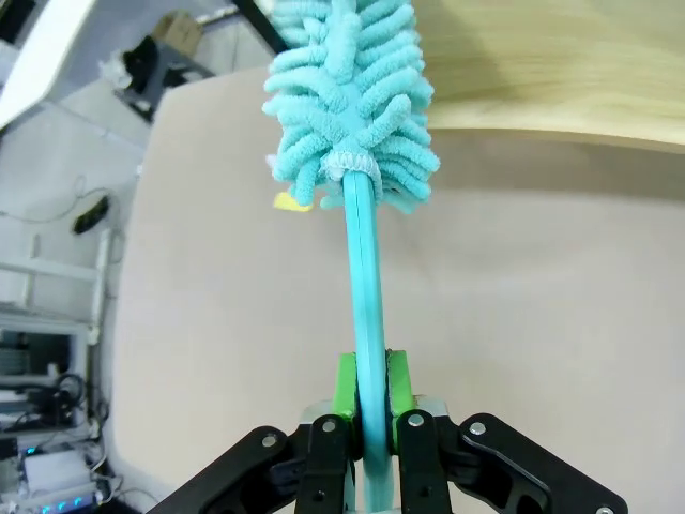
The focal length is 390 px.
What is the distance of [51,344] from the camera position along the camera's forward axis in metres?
1.47

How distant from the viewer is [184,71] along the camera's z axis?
1717 millimetres

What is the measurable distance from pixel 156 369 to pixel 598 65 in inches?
23.06

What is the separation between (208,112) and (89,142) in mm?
2204

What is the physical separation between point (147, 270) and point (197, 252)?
99 millimetres

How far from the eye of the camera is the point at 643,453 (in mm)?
281

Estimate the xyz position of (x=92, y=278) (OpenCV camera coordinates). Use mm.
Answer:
(-1307, 79, 1700)

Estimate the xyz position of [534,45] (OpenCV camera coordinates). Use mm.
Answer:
(129, -150, 217)

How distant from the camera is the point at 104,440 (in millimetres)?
1582

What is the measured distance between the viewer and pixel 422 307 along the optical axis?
14.97 inches

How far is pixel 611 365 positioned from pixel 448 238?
21.3cm

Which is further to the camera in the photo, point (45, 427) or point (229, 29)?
point (229, 29)

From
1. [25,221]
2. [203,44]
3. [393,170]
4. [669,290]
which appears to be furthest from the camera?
[25,221]

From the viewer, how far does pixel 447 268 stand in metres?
0.38

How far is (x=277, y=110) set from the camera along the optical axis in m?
0.13

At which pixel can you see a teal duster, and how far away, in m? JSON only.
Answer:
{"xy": [352, 96], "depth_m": 0.126}

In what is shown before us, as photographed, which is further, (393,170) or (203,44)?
(203,44)

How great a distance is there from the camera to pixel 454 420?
1.160ft
